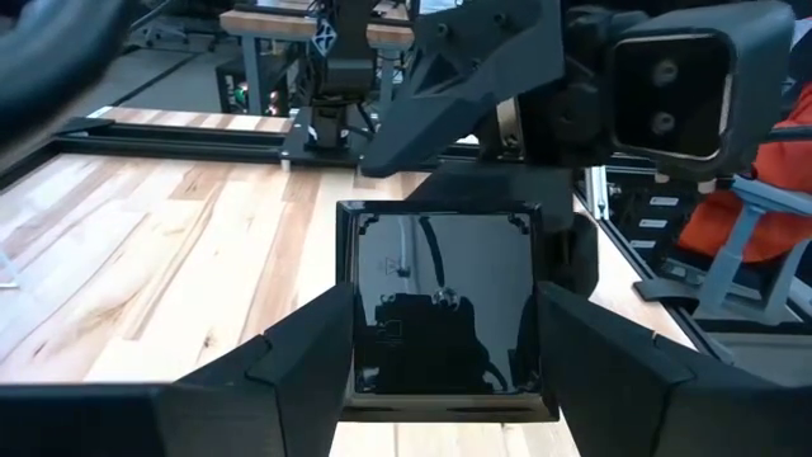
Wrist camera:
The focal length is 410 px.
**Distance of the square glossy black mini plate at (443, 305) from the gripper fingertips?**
Close to 0.8 centimeters.

